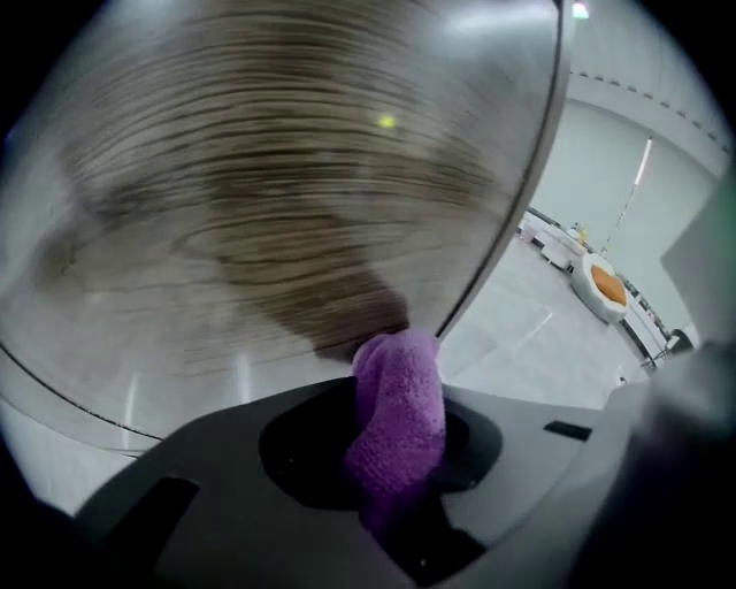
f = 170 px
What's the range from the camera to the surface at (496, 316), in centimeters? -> 80 centimeters.
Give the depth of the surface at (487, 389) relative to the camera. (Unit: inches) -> 20 inches.
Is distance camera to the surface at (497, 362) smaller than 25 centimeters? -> No.
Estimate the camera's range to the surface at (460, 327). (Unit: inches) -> 28 inches.
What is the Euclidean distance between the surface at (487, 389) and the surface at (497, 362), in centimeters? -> 15 centimeters.
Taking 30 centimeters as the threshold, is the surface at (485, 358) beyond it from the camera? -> Yes.
